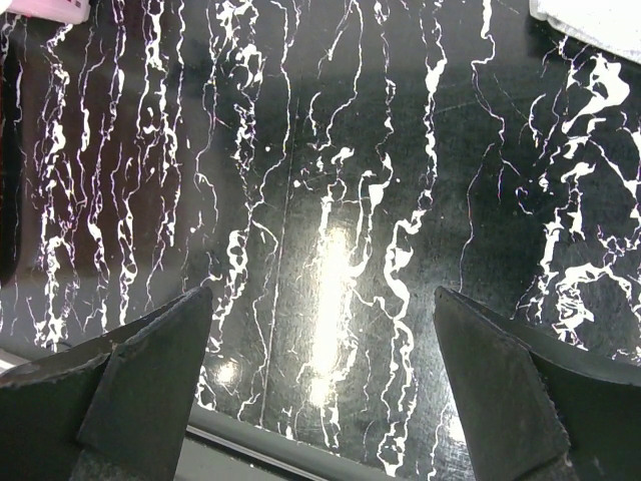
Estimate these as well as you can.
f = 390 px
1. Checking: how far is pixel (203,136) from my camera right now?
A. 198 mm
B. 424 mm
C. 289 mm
B. 424 mm
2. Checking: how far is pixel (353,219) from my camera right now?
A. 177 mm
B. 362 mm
B. 362 mm
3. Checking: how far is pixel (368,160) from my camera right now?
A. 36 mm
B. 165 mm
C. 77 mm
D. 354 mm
D. 354 mm
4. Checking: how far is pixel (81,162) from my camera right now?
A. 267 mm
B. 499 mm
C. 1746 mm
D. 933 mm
B. 499 mm
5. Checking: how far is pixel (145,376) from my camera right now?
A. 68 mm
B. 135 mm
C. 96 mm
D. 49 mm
C. 96 mm
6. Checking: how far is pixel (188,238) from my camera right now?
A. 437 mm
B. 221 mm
A. 437 mm
